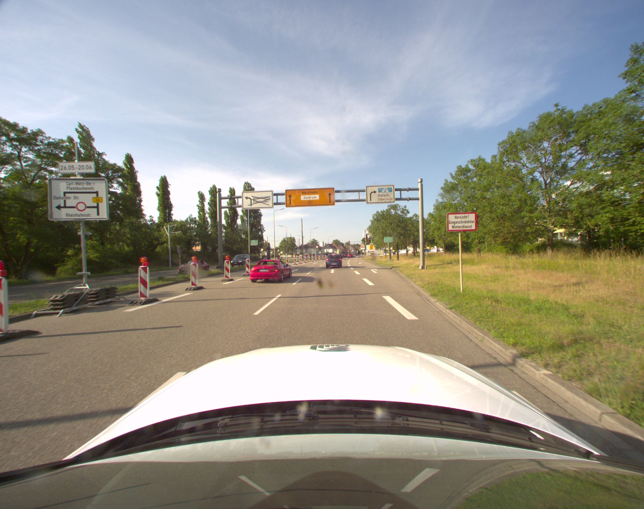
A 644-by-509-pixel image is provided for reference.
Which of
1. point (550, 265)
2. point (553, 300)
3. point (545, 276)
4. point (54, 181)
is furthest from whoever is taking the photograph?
point (550, 265)

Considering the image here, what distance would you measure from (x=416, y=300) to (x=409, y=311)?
5.52 ft

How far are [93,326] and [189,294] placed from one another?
14.2ft

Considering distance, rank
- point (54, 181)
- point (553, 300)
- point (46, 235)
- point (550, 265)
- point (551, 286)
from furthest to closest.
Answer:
point (46, 235) → point (550, 265) → point (551, 286) → point (54, 181) → point (553, 300)

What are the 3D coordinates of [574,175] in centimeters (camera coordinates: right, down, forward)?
(1407, -433, 1370)

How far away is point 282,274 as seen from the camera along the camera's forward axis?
520 inches

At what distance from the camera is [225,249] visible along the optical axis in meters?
65.3

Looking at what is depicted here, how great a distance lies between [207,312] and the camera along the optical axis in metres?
6.36

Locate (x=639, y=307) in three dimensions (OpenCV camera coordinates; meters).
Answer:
(7.73, 1.32, 5.95)

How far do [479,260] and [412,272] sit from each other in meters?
7.90

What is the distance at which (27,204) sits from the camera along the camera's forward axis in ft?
61.0

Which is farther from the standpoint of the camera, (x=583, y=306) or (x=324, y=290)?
(x=324, y=290)

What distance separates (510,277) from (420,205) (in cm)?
1000

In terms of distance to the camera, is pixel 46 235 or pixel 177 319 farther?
pixel 46 235

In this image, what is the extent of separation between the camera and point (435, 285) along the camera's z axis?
9.59 meters

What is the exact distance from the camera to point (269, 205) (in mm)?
20562

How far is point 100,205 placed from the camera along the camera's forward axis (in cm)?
742

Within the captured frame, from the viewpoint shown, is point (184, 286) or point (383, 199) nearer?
point (184, 286)

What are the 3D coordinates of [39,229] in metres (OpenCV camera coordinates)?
(-27.18, -2.25, 22.80)

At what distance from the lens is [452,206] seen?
2627 cm

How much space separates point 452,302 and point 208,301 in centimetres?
745

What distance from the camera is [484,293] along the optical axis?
696 cm

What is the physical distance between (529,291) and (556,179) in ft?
41.2
